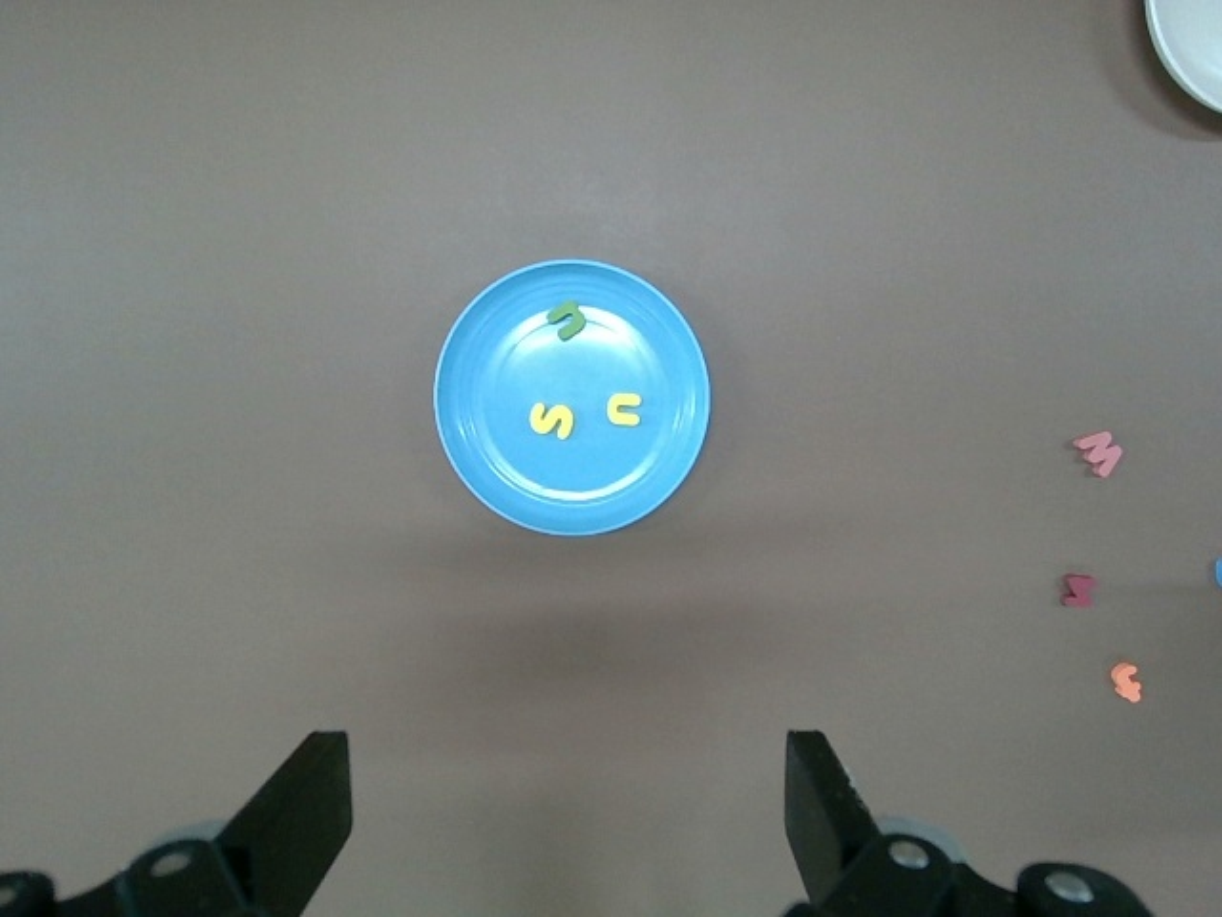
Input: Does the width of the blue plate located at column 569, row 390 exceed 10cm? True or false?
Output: True
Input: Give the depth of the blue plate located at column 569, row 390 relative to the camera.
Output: Looks like 54.7cm.
